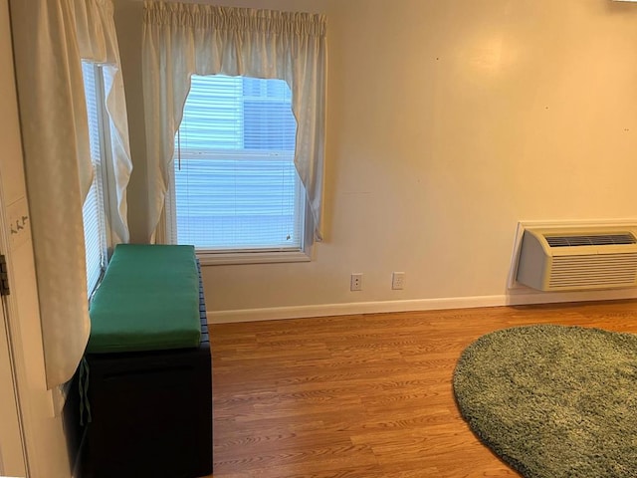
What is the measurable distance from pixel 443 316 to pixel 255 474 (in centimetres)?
202

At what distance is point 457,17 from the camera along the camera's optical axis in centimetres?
318

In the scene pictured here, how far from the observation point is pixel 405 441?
2.26 meters

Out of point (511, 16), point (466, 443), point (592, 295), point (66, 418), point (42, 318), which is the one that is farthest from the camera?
point (592, 295)

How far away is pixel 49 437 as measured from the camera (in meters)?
1.55

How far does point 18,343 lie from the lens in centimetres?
126

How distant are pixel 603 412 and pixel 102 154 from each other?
9.54ft

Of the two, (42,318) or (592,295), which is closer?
(42,318)

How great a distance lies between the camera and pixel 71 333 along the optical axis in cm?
150

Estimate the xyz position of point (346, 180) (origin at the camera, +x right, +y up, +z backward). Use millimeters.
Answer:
(190, 389, -3297)

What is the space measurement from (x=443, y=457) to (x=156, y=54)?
8.24 ft

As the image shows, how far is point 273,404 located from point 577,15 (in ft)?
10.5

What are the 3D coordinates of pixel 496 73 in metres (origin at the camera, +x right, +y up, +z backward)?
(1.20, 1.12, -3.33)

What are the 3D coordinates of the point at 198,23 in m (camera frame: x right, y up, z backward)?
(-0.67, 1.21, -2.76)

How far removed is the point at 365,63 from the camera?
312 cm

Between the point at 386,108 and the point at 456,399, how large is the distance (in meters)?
1.84

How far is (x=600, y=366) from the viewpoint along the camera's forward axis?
2871mm

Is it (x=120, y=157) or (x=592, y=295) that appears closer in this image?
(x=120, y=157)

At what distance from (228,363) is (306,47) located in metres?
1.92

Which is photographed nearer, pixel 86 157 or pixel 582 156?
pixel 86 157

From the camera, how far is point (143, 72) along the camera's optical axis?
274cm

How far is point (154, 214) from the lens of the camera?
2.94 meters

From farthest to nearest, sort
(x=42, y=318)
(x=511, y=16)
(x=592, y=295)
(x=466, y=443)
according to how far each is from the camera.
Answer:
1. (x=592, y=295)
2. (x=511, y=16)
3. (x=466, y=443)
4. (x=42, y=318)
